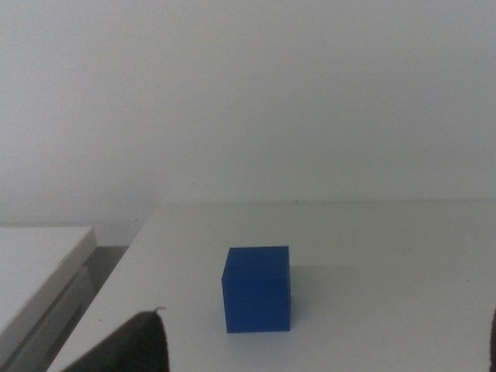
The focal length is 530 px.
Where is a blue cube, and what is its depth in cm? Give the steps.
Pixel: (256, 281)
Edge pixels: (255, 248), (257, 331)
Apparent span = sqrt((257 - 255)^2 + (331 - 248)^2) = 83 px
Real span: about 6.8 cm
Depth = focal length * real span / apparent span = 530 * 6.8 / 83 = 43.4 cm
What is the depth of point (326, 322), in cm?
43.8
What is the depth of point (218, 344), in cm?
41.6
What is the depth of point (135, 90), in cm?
59.1
